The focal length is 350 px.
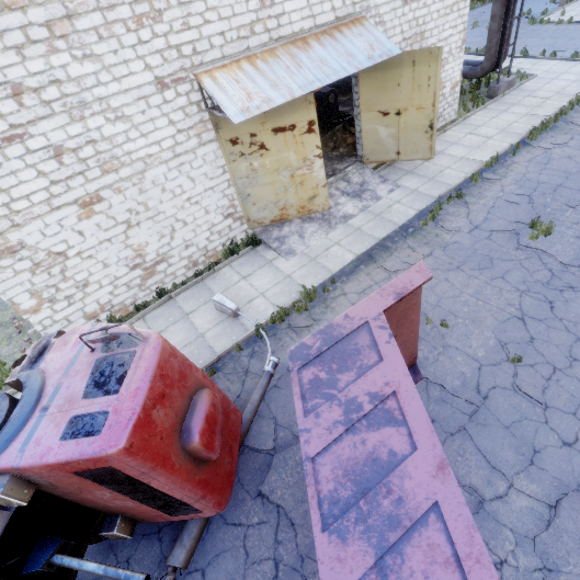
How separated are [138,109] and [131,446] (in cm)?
751

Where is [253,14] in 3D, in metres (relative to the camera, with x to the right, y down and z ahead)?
(-0.93, -7.17, 8.72)

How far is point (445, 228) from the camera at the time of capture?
418 inches

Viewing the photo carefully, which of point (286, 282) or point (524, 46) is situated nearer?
point (286, 282)

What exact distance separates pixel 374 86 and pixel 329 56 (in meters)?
2.81

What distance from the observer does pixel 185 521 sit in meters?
6.75

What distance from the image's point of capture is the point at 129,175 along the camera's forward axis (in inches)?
356

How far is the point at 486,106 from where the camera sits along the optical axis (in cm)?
1629

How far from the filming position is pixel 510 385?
705 centimetres

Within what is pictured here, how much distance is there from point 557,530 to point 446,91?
15946 mm

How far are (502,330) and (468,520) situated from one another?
19.1ft

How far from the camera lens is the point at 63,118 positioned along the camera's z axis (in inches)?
302

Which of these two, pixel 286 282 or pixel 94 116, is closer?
pixel 94 116

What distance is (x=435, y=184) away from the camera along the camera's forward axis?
41.0 feet

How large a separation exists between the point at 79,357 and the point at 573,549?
803 cm

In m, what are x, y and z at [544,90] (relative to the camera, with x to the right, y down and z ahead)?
(12.93, -10.15, 16.36)

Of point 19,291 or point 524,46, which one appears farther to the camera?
point 524,46

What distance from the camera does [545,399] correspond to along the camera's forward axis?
672 centimetres

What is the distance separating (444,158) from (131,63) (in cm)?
1153

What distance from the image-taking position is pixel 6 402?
19.2 ft

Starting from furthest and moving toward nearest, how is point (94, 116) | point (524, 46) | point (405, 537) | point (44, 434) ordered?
point (524, 46) > point (94, 116) > point (44, 434) > point (405, 537)

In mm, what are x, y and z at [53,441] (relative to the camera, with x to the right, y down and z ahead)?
(-2971, 1887, 4781)

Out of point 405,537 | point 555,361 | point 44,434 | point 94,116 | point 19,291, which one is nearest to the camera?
point 405,537
